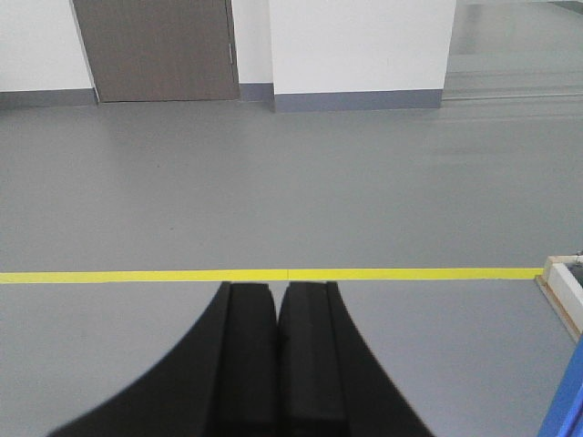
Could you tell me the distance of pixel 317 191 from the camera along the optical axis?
6.142 ft

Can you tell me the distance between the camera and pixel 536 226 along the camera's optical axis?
1590mm

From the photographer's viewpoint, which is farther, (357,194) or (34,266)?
(357,194)

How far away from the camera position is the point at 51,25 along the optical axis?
106.81 inches

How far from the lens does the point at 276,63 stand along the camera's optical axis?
2509 mm

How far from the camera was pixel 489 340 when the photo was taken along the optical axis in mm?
1185

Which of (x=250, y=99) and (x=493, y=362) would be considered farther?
(x=250, y=99)

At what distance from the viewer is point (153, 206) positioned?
1847 millimetres

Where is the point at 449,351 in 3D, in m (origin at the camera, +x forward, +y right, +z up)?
(1.161, 0.432, -0.392)

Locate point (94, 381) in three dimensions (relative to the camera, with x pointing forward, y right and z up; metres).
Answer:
(1.149, -0.469, -0.462)

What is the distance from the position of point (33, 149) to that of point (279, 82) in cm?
136.9

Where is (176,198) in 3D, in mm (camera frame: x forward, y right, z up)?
(1895, -435, 2)

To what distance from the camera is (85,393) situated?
111.8 cm

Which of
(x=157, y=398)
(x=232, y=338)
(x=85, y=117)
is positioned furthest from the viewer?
(x=85, y=117)

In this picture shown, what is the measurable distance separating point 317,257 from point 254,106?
4.927 feet

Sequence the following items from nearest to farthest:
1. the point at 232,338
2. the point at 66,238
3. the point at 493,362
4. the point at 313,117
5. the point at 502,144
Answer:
the point at 232,338
the point at 493,362
the point at 66,238
the point at 502,144
the point at 313,117

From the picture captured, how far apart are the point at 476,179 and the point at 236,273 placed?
1090 millimetres

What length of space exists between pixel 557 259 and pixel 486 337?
1.101 feet

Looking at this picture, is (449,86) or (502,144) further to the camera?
(449,86)

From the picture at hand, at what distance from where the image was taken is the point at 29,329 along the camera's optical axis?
1.313m

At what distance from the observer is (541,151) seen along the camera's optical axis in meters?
2.051

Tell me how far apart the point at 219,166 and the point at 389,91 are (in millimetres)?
1093

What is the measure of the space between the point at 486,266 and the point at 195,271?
0.930 m
